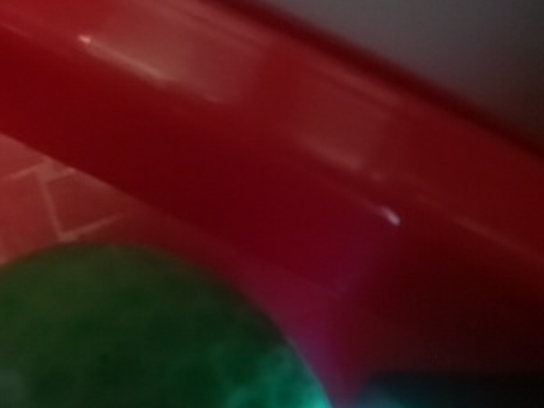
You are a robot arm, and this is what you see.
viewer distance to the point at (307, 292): 3 inches
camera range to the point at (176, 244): 3 inches
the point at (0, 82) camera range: 2 inches
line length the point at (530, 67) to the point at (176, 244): 2 inches
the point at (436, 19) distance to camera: 3 inches
